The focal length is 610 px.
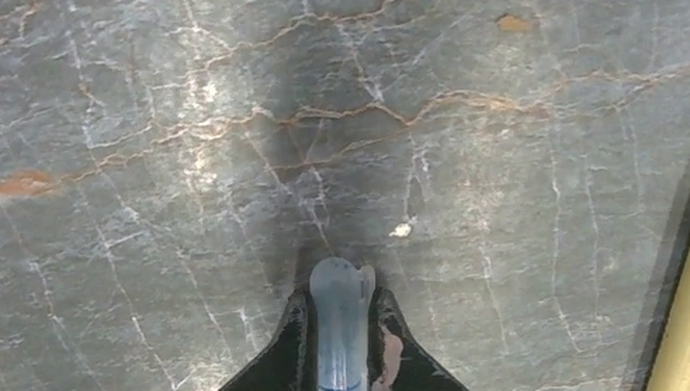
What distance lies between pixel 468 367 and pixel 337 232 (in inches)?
2.07

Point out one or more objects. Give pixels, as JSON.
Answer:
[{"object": "pen cap", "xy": [339, 341]}]

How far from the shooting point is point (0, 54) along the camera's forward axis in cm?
12.6

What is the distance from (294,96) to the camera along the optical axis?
0.429 feet

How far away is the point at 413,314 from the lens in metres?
0.15

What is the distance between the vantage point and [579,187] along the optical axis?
140 millimetres

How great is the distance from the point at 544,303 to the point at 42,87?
0.13 meters

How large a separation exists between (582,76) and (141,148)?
3.81 inches

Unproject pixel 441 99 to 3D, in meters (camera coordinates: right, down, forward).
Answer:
(0.021, -0.021, 0.132)

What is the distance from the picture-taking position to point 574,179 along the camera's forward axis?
0.456 ft

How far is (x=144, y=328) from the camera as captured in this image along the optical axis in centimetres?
15.1

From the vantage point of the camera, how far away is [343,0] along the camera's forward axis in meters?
0.12

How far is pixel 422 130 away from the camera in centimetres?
13.4

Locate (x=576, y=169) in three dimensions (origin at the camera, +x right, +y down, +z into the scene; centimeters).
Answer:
(5.3, -0.6, 13.8)

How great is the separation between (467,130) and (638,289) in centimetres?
6.2
